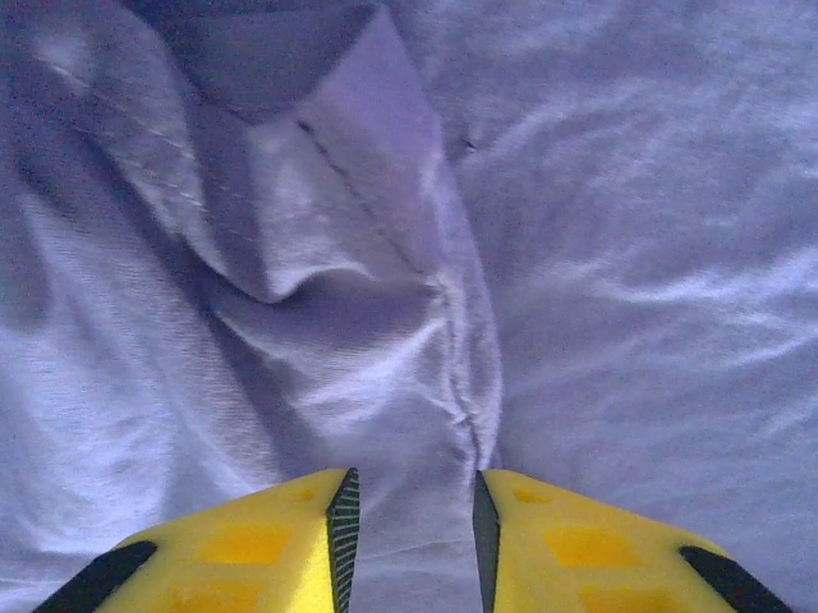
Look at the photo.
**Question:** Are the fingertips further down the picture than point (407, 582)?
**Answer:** no

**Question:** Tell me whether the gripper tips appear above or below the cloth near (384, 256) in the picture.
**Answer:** below

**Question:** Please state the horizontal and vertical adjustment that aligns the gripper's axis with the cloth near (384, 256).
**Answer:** left by 7 mm / up by 30 mm

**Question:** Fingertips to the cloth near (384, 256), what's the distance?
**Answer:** approximately 43 mm

